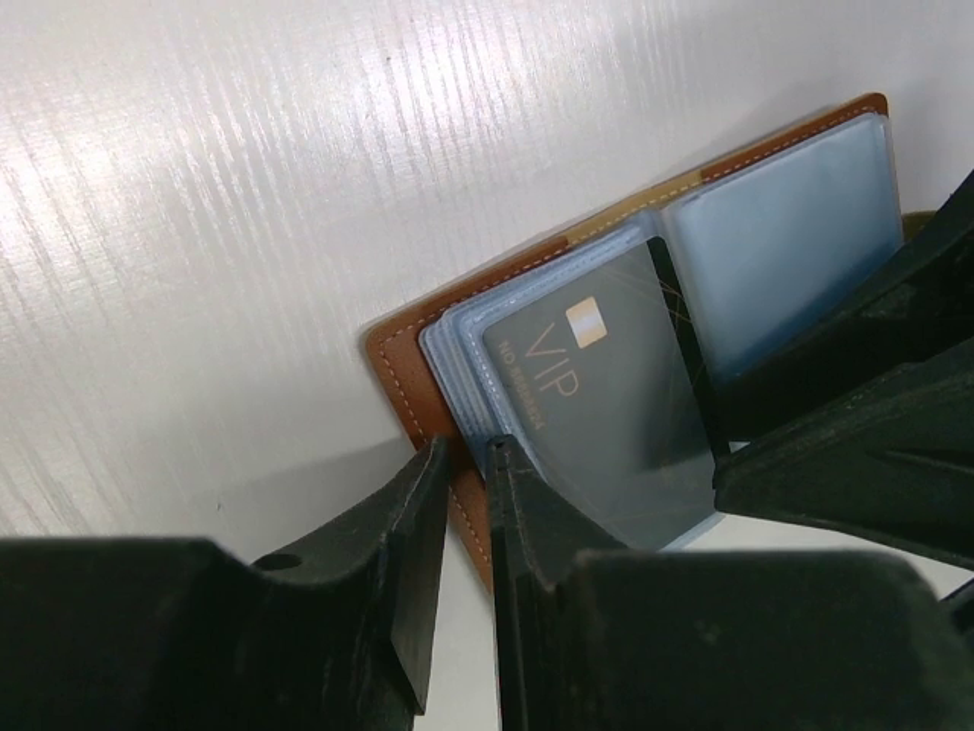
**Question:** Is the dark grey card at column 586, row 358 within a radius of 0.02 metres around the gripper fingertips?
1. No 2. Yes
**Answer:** 1

